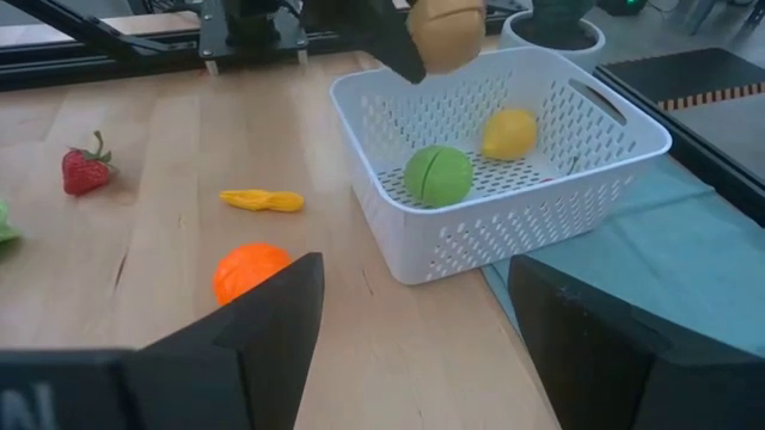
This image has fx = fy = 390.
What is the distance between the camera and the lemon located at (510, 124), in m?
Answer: ~0.330 meters
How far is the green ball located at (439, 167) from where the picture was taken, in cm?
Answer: ~28.9 centimeters
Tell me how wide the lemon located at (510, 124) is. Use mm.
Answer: ~43 millimeters
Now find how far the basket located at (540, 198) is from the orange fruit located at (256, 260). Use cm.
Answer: ~17.2 centimeters
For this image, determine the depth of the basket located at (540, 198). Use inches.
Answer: ~8.8 inches
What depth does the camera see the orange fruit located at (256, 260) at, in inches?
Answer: ~9.3 inches
